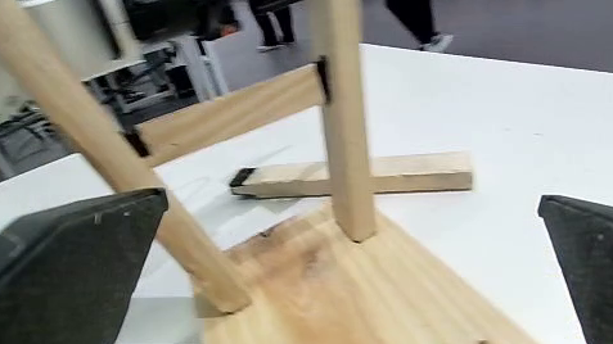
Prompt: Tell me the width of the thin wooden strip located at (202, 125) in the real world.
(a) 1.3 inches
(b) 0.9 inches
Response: b

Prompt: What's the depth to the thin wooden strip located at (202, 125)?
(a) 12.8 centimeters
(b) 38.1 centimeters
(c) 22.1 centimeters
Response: c

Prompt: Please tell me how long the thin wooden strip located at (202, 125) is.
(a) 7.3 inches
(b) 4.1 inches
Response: b

